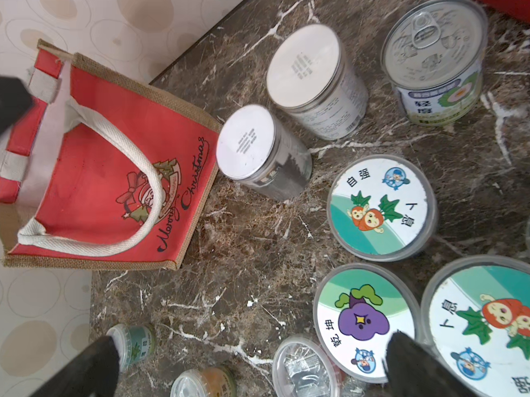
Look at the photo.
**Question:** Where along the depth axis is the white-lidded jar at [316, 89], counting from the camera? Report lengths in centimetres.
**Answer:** 26.6 cm

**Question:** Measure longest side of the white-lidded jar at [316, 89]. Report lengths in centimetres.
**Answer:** 12.2 cm

